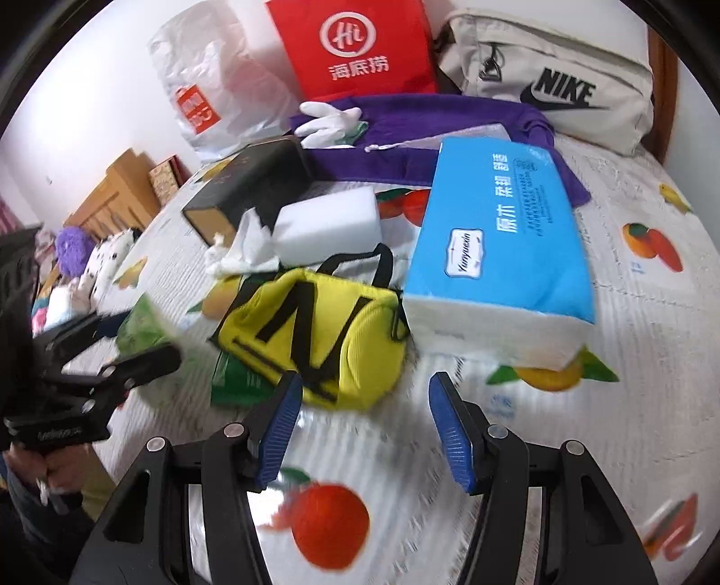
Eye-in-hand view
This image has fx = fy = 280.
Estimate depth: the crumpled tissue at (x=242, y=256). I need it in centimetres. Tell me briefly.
It's 20.7 cm away.

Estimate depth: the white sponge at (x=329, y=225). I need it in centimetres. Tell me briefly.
It's 18.7 cm away.

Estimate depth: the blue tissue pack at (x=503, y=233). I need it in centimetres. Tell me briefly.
It's 11.2 cm away.

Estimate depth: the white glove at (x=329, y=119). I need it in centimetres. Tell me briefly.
It's 30.5 cm away.

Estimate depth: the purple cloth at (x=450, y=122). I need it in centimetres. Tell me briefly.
It's 31.0 cm away.

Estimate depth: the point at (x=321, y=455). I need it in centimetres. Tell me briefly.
It's 13.3 cm away.

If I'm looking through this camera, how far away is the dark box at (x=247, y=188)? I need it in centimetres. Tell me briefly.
The camera is 20.8 cm from the dark box at (x=247, y=188).

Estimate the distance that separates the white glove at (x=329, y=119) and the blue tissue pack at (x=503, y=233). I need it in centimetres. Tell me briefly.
About 31.0 cm.

